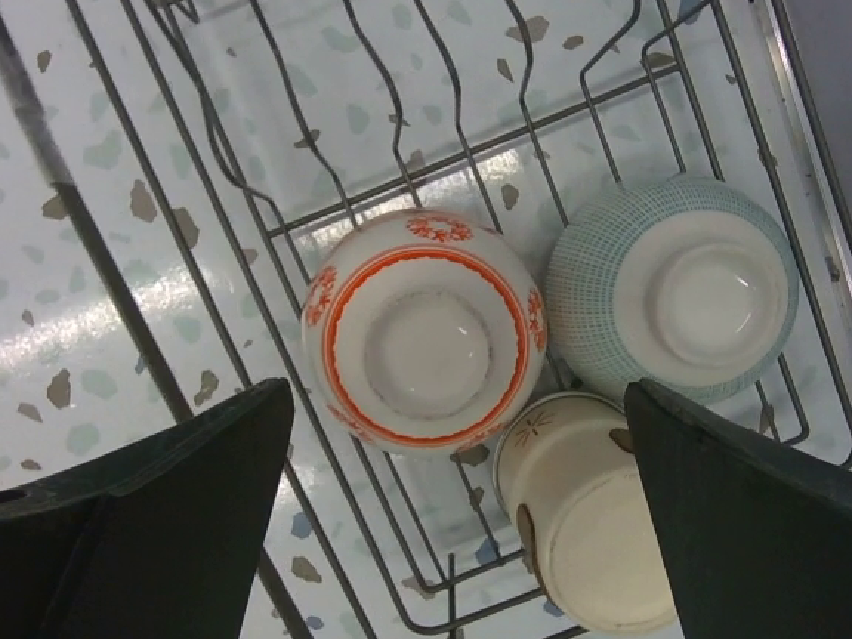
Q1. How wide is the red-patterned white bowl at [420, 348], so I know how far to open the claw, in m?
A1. 0.098 m, roughly.

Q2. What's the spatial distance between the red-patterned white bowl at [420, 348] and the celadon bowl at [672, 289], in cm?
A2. They're about 9.7 cm apart.

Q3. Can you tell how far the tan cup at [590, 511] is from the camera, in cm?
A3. Its depth is about 19.9 cm.

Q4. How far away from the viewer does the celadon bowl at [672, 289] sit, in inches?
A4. 8.6 in, roughly.

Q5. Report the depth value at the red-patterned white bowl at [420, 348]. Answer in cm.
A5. 21.4 cm from the camera.

